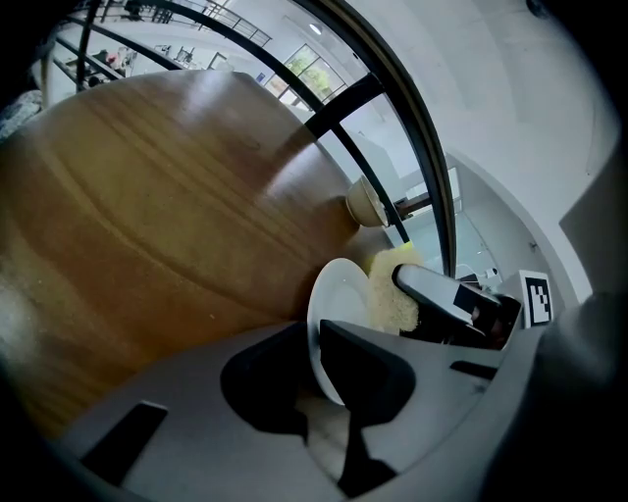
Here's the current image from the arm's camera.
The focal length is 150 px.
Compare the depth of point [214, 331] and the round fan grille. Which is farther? round fan grille not found
Tell me the distance from the viewpoint to the scrubber. 137 millimeters
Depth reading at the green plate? green plate not visible
